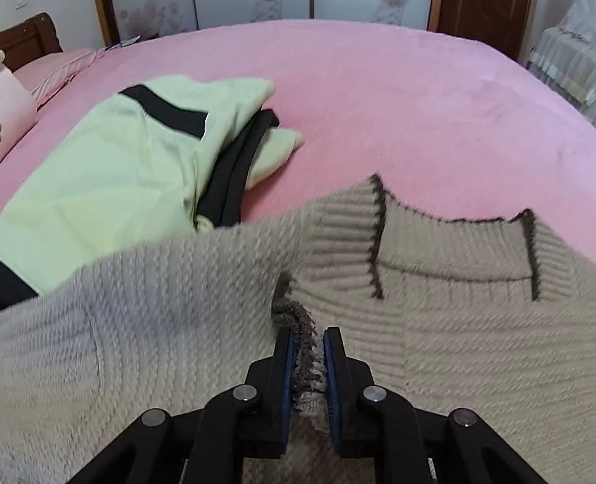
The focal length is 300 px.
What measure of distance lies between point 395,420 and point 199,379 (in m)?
0.100

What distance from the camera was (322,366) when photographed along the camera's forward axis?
0.094 m

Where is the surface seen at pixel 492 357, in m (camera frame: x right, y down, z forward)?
(0.113, 0.065, 0.134)

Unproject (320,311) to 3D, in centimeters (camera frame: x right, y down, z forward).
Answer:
(1.0, 3.3, 13.7)

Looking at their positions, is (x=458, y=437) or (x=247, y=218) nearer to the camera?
(x=458, y=437)

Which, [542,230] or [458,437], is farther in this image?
[542,230]

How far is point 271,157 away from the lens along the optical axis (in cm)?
24.8

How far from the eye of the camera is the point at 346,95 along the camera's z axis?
1.220 feet

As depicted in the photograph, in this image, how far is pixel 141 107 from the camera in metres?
0.269

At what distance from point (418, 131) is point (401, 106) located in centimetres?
7.2

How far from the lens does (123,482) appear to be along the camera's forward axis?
0.042 m

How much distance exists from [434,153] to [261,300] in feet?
0.812

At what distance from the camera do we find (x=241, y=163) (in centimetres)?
21.6

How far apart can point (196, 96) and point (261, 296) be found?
22.9cm

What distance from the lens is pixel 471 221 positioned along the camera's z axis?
0.205m

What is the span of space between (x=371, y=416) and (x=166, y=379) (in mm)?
108

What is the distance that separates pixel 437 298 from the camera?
0.530ft

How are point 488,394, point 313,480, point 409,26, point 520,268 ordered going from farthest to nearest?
1. point 409,26
2. point 520,268
3. point 488,394
4. point 313,480

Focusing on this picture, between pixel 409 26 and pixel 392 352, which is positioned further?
pixel 409 26

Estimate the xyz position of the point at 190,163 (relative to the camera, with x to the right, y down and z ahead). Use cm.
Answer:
(-7.4, -5.5, 19.0)

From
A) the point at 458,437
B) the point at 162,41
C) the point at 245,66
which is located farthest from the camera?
the point at 162,41

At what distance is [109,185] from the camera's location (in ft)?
0.693

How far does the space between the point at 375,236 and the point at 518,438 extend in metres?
0.152
